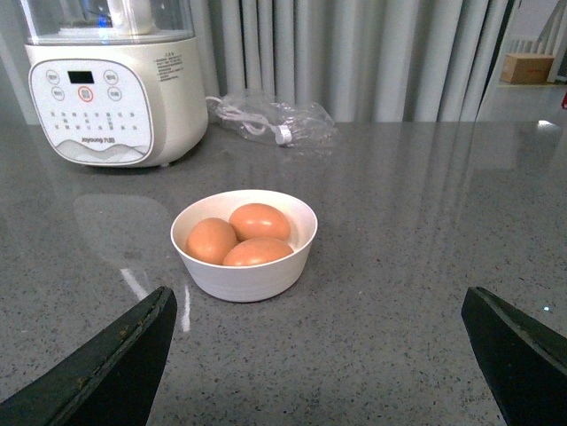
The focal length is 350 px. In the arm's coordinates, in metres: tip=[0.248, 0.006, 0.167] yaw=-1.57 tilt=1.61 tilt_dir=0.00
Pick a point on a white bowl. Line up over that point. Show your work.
White bowl: pixel (254, 283)
Spot straight below the gripper: below the picture
Gap right in the picture: about -0.032 m
Gap up in the picture: about 0.121 m
Picture right, in the arm's axes = (cos(yaw), sin(yaw)) = (cos(-1.57), sin(-1.57)) = (0.001, -1.000)
Picture up, in the arm's axes = (-sin(yaw), cos(yaw)) = (1.000, 0.001)
Move = gap right * picture right + gap up * picture up = -0.032 * (0.001, -1.000) + 0.121 * (1.000, 0.001) = (0.121, 0.032) m
Goal = tip + move = (0.248, 0.006) + (0.121, 0.032) = (0.369, 0.038) m
Length of the move = sqrt(0.121^2 + 0.032^2) = 0.125 m
Lined up already (within 0.02 m)? 0.125 >= 0.02, so no
